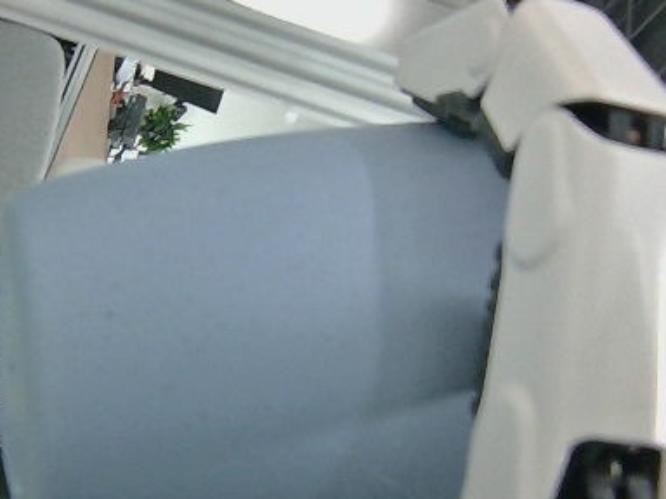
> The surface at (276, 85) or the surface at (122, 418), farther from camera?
surface at (276, 85)
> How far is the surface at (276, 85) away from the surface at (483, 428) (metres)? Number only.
0.538
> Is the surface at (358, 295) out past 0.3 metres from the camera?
No.
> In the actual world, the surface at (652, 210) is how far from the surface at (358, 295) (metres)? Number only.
0.041
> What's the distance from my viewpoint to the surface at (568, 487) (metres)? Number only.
0.091
